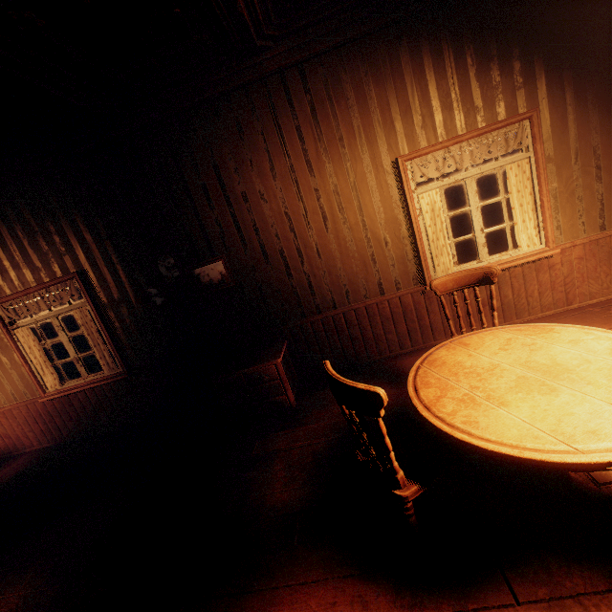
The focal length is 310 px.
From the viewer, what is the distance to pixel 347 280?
4082 mm

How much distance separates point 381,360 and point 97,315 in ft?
13.4

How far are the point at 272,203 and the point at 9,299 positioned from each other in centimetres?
405

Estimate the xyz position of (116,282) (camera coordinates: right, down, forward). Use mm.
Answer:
(-2665, -329, 4297)

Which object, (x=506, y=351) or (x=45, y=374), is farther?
(x=45, y=374)

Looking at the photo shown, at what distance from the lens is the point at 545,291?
392cm

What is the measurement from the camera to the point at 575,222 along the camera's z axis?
12.2ft

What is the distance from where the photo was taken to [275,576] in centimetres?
200

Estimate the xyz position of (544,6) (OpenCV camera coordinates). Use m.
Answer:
(2.48, -3.12, 3.18)

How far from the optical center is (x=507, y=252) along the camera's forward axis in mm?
3854

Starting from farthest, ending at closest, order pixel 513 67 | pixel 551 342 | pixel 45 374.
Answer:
pixel 45 374 → pixel 513 67 → pixel 551 342

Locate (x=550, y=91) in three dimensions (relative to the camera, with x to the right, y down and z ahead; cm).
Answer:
(269, -237, 337)

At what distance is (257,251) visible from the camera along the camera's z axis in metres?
4.05

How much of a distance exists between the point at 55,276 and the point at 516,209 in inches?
242

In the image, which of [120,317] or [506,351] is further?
[120,317]

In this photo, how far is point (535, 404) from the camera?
1.62 m

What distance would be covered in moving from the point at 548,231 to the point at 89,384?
21.7ft

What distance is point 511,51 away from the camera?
3299 millimetres

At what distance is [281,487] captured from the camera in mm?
2691

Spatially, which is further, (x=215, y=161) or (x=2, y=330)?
(x=2, y=330)

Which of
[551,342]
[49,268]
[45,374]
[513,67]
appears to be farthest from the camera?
[45,374]

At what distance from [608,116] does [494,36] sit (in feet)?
5.10

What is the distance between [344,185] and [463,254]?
399 inches
